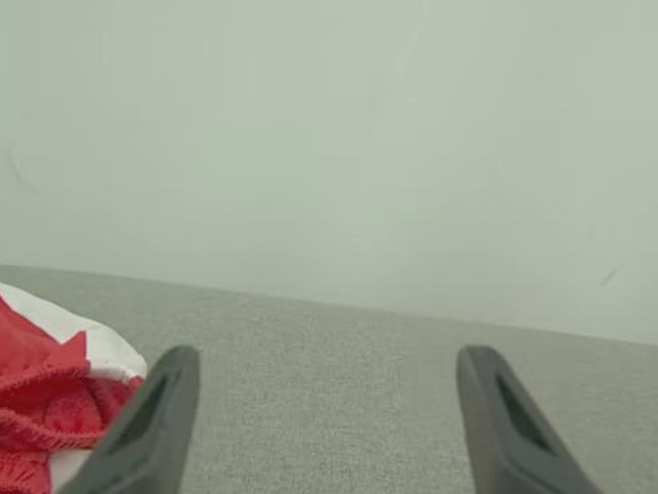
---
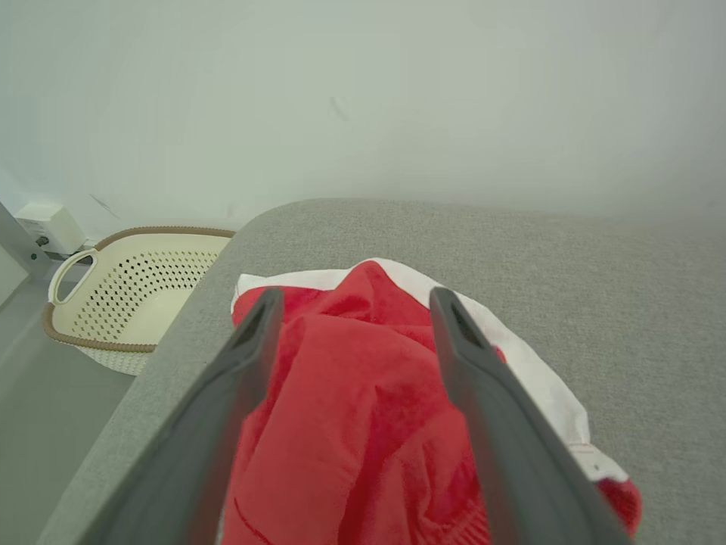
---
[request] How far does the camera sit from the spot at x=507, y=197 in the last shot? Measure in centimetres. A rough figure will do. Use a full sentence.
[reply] Seen from the camera, the spot at x=507, y=197 in the last shot lies at a depth of 42 centimetres.
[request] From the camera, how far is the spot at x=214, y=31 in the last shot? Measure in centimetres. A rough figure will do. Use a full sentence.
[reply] The spot at x=214, y=31 in the last shot lies at roughly 35 centimetres from the camera.
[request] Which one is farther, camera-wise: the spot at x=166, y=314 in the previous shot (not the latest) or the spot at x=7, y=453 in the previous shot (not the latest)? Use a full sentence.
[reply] Of the spot at x=166, y=314 in the previous shot (not the latest) and the spot at x=7, y=453 in the previous shot (not the latest), the one sitting further away is the spot at x=166, y=314 in the previous shot (not the latest).
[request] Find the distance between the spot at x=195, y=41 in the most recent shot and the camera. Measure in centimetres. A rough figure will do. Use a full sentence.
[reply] The camera is separated from the spot at x=195, y=41 in the most recent shot by 36 centimetres.
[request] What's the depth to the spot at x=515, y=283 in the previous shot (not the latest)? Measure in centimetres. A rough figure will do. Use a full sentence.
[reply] Seen from the camera, the spot at x=515, y=283 in the previous shot (not the latest) lies at a depth of 63 centimetres.
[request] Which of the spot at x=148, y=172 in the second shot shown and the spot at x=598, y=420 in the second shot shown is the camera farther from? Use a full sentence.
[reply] Of the spot at x=148, y=172 in the second shot shown and the spot at x=598, y=420 in the second shot shown, the one with the larger depth is the spot at x=148, y=172 in the second shot shown.
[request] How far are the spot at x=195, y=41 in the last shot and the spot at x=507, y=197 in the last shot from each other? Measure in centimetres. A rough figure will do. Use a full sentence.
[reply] The distance of the spot at x=195, y=41 in the last shot from the spot at x=507, y=197 in the last shot is about 37 centimetres.
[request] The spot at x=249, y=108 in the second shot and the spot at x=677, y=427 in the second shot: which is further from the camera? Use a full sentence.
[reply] Comparing how far the spot at x=249, y=108 in the second shot and the spot at x=677, y=427 in the second shot are from the camera, the farther is the spot at x=249, y=108 in the second shot.
